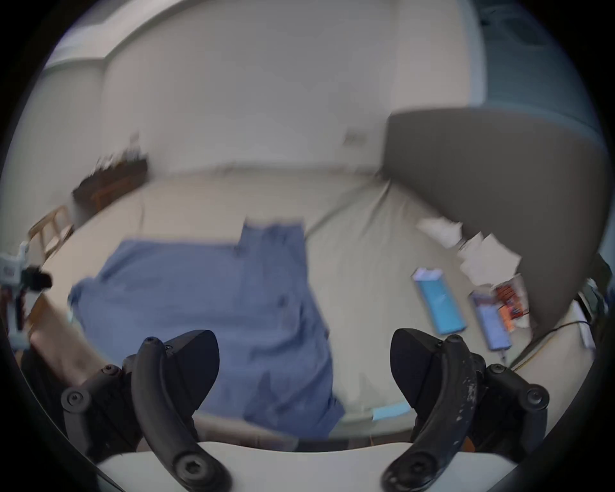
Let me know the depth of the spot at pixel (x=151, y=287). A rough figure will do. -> 0.30 meters
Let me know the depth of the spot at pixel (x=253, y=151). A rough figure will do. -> 1.30 meters
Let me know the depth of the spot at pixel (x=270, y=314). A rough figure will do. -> 0.30 meters
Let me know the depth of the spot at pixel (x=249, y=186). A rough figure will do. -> 0.95 meters
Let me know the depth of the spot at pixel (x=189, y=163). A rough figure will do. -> 1.29 meters
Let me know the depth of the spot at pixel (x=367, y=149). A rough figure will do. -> 1.30 meters
